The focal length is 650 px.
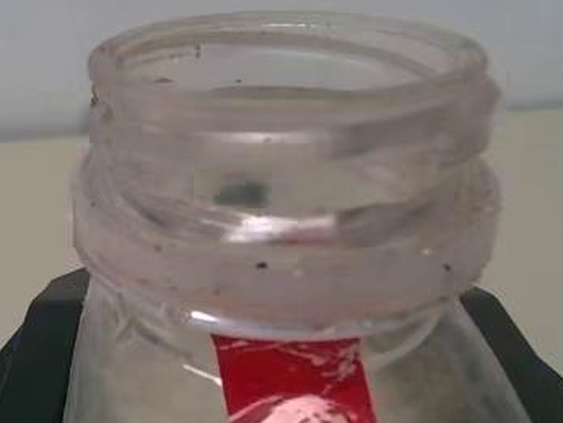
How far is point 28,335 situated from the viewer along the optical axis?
0.068m

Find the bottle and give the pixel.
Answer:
[300, 370]

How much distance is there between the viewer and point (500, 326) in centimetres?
7.5

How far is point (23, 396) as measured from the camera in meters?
0.061

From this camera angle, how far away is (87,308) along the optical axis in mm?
68

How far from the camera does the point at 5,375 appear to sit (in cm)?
6.4
